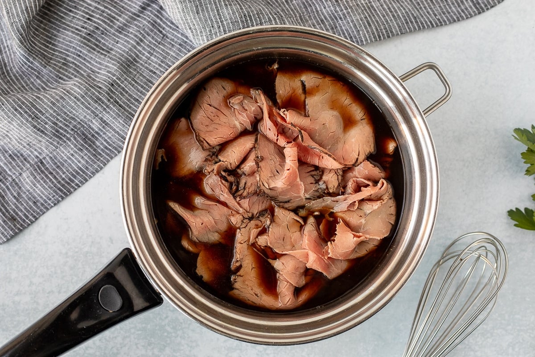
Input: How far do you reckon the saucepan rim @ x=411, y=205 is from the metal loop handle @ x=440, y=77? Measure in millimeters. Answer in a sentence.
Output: The distance of the saucepan rim @ x=411, y=205 from the metal loop handle @ x=440, y=77 is about 101 mm.
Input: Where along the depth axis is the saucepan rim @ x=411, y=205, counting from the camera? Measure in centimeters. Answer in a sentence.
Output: The distance from the camera to the saucepan rim @ x=411, y=205 is 45.8 cm.
